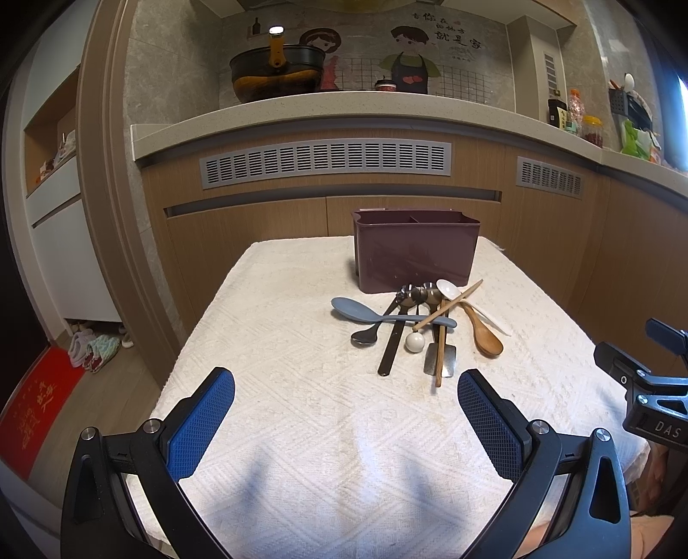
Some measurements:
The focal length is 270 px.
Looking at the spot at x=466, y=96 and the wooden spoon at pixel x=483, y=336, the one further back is the spot at x=466, y=96.
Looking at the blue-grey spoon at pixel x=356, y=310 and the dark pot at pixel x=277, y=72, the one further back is the dark pot.
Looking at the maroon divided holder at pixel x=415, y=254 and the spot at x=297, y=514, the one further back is the maroon divided holder at pixel x=415, y=254.
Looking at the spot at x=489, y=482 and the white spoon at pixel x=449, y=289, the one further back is the white spoon at pixel x=449, y=289.
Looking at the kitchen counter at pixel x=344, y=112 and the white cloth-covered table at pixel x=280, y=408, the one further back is the kitchen counter.
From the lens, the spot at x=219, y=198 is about 545 millimetres away.
